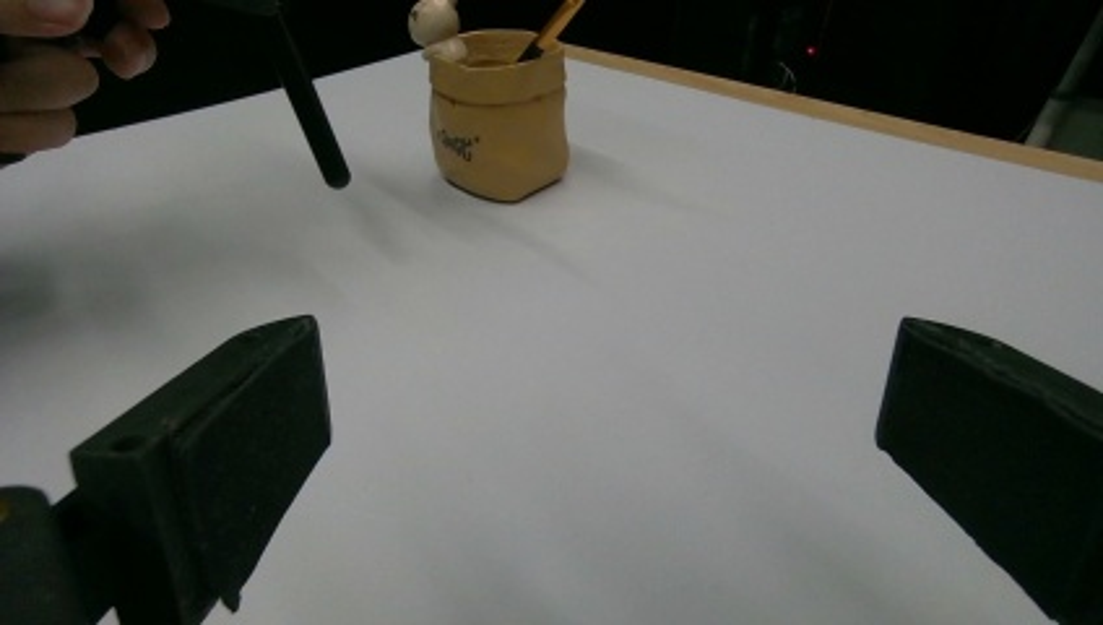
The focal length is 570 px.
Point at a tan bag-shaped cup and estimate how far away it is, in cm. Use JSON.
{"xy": [500, 97], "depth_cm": 29.0}
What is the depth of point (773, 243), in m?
0.283
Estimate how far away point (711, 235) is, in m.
0.291
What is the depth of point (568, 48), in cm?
63.2
